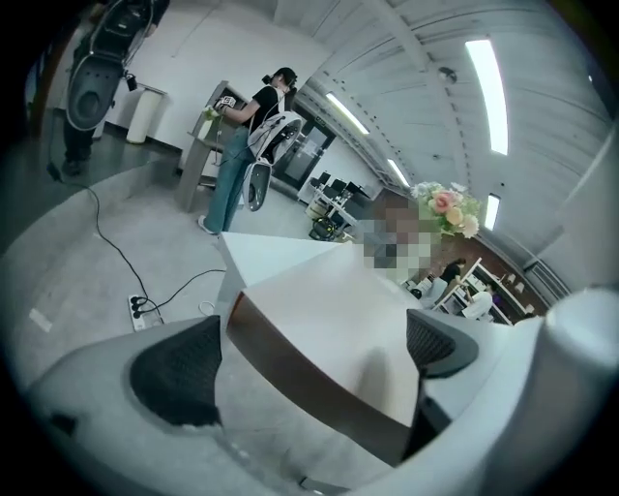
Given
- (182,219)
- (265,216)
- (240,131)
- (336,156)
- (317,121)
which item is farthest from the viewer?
(336,156)

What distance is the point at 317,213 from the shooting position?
13.008 ft

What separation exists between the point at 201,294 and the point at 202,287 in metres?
0.05

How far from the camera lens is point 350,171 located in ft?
16.19

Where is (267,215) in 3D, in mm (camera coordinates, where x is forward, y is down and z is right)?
(2565, -541, -853)

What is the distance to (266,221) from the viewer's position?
7.769 ft

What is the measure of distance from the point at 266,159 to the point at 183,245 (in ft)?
3.17

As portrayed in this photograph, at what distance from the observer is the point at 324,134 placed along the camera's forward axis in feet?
13.46

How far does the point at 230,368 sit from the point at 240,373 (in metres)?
0.06

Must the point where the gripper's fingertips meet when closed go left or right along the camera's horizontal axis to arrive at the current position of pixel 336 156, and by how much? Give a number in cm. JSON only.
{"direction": "right", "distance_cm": 74.1}

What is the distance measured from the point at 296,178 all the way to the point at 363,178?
101.28 inches

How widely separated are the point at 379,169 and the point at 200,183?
214.68 inches

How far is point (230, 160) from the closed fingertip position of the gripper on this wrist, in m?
1.29

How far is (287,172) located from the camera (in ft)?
14.77

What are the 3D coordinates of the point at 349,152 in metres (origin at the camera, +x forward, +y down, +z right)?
(4.520, -3.233, 1.240)

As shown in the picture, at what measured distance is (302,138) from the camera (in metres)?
4.04

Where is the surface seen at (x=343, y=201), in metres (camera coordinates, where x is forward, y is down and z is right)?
(2.977, -0.912, 0.629)

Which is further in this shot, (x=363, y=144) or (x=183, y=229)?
(x=363, y=144)

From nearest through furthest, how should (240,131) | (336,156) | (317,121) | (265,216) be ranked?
1. (240,131)
2. (265,216)
3. (317,121)
4. (336,156)

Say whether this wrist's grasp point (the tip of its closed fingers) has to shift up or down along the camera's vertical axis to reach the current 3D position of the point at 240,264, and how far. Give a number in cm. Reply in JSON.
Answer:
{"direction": "up", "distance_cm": 2.9}

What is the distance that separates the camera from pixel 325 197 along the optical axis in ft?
11.44

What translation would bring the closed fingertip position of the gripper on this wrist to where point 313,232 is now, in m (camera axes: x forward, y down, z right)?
(2.624, -0.300, -0.012)

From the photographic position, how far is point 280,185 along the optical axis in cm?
459.8

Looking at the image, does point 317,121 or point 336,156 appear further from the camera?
point 336,156

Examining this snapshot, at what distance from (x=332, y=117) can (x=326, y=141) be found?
89.8 cm

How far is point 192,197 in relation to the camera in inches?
46.33

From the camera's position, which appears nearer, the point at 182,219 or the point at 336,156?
the point at 182,219
